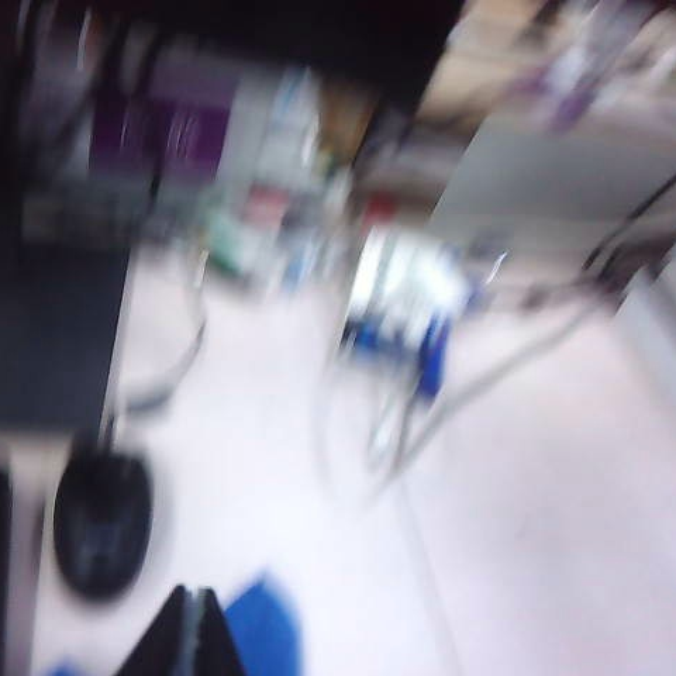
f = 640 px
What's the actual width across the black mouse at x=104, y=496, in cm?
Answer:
The span of the black mouse at x=104, y=496 from edge to edge is 5.9cm.
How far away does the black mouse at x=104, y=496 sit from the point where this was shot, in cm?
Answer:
The camera sees the black mouse at x=104, y=496 at a depth of 41.0cm.
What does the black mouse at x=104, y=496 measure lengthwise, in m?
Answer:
Judging from the image, the black mouse at x=104, y=496 is about 0.090m long.
